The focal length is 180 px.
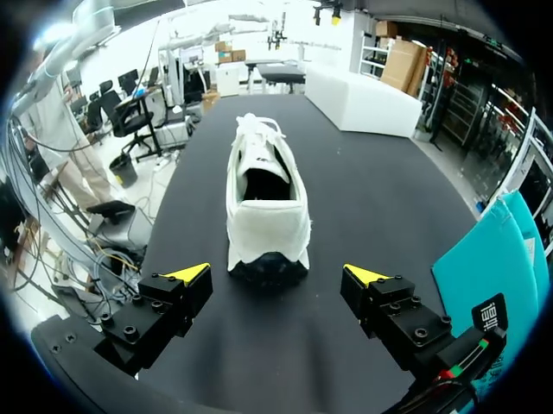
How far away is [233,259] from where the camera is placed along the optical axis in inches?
7.51

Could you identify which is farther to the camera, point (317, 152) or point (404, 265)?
point (317, 152)

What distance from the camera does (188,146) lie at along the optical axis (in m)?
0.392

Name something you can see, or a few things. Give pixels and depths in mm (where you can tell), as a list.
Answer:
- sneaker [263, 207]: 130 mm
- teal box [506, 266]

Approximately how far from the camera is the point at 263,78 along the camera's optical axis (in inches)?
50.83

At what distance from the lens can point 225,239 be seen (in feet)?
0.756

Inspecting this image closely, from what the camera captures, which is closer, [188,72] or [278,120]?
[278,120]

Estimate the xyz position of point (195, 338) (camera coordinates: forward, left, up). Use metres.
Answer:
(0.142, 0.088, -0.145)

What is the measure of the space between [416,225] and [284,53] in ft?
14.460

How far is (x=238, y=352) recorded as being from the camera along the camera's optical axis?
0.137m

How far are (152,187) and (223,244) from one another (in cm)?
157.2

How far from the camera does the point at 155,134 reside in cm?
150.8

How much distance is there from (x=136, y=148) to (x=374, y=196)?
8.760ft

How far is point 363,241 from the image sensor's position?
0.232 metres

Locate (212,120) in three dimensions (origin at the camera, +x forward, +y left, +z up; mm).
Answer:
(498, 203, 258)

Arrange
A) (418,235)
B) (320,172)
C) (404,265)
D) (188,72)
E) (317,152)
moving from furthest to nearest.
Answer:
(188,72) > (317,152) > (320,172) > (418,235) > (404,265)

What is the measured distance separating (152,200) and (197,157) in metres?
1.251

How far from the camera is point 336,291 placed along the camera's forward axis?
186mm
